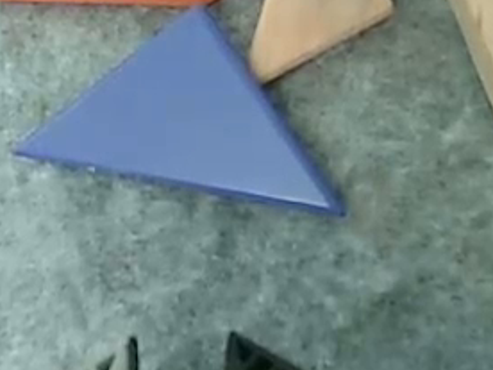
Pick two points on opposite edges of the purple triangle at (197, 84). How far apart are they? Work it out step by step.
Real size ≈ 3.3 cm
Edges: (178, 185), (210, 17)
Size in pixels = √((210 − 178)² + (185 − 17)²) = 171 px
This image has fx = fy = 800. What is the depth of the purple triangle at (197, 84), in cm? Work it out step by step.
Depth = focal length × real size ÷ size in pixels = 800 × 3.3 ÷ 171 = 15.4 cm
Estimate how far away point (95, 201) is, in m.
0.165
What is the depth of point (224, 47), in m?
0.153
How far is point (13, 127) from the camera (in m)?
0.172
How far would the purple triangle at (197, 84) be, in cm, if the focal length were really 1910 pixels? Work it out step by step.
Depth = focal length × real size ÷ size in pixels = 1910 × 3.3 ÷ 171 = 36.9 cm
